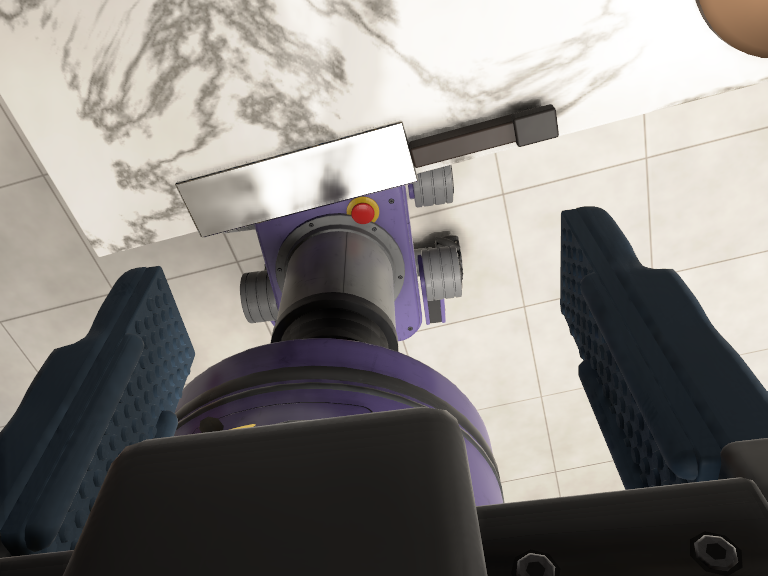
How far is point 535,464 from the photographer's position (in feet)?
5.953

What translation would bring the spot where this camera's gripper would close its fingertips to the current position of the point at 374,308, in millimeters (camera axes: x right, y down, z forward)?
(-7, 26, 631)

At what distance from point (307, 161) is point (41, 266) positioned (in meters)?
1.186

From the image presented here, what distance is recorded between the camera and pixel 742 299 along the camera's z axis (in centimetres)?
151.5

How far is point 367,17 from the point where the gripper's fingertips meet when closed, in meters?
0.325

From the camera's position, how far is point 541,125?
1.473 feet

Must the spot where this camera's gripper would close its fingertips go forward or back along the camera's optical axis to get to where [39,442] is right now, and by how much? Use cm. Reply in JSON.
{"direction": "back", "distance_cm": 5.3}

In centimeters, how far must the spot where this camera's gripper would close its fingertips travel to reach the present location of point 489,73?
33.8

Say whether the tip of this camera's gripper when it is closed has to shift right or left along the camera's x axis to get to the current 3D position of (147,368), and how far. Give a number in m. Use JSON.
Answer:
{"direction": "left", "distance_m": 0.047}

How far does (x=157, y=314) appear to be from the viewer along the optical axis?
0.146m

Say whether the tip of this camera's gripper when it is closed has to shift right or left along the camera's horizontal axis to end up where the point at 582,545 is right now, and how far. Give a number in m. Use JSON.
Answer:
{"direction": "right", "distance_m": 0.025}

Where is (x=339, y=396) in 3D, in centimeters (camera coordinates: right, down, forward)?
(-3.5, 8.5, 50.4)

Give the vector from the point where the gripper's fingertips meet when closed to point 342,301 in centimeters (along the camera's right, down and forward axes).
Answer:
(-4.6, 1.7, 61.7)

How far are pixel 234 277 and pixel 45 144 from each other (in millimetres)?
991

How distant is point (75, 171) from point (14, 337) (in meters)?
1.255

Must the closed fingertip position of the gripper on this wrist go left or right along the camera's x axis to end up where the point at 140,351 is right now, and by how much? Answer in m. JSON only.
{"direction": "left", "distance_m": 0.045}

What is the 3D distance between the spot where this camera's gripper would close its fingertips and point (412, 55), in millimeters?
327

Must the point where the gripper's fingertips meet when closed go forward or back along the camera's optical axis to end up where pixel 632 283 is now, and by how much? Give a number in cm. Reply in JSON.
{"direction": "back", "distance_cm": 4.0}

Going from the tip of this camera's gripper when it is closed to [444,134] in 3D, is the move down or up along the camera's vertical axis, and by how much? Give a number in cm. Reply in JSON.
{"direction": "up", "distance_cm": 11.1}

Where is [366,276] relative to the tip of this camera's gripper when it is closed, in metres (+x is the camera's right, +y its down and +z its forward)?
(-0.019, -0.015, 0.684)
